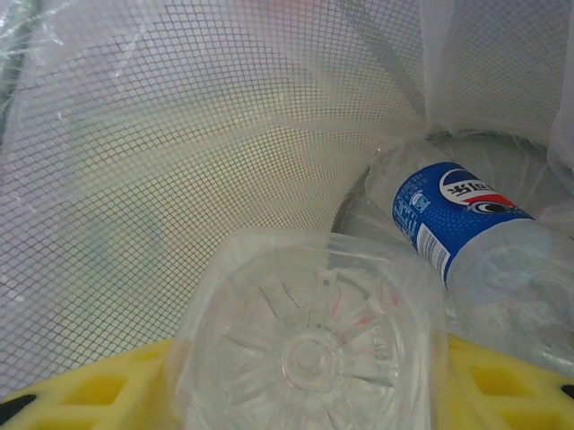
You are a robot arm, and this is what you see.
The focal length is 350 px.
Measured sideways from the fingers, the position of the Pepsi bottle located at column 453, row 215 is 3.6 inches right.
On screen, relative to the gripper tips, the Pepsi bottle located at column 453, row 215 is higher.
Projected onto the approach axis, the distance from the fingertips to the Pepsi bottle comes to 4.3 inches.
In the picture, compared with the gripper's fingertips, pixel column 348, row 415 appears lower.
